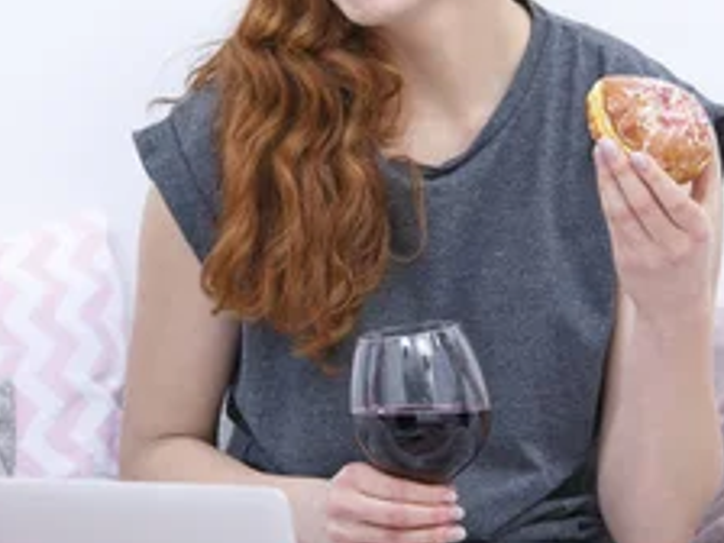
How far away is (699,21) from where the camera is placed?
343 centimetres

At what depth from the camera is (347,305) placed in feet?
9.01

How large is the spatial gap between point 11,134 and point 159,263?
644 millimetres

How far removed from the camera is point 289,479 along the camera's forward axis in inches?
104

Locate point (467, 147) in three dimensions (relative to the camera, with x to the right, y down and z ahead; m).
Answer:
(0.12, -0.14, 2.85)

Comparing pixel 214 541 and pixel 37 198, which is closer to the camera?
pixel 214 541

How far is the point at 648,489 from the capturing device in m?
2.69

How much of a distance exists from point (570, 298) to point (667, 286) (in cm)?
27

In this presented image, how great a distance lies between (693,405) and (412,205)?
1.28 ft

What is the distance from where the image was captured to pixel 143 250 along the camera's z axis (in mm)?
2823

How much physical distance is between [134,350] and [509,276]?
42cm

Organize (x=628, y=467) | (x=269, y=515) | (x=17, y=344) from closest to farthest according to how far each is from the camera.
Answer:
(x=269, y=515) → (x=628, y=467) → (x=17, y=344)

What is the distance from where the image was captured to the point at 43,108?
3.38 m

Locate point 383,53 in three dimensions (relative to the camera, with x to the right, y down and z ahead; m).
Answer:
(0.02, -0.25, 2.88)

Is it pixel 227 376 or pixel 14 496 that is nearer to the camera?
pixel 14 496

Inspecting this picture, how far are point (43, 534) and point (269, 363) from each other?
111 cm

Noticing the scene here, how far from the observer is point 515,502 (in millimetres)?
2750

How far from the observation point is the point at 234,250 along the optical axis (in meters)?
2.70

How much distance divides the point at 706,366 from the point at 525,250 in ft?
0.87

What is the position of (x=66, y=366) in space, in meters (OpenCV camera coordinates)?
(-0.37, 0.12, 3.22)

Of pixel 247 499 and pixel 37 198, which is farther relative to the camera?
pixel 37 198

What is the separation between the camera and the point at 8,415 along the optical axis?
3.16 m

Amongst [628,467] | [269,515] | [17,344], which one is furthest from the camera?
[17,344]
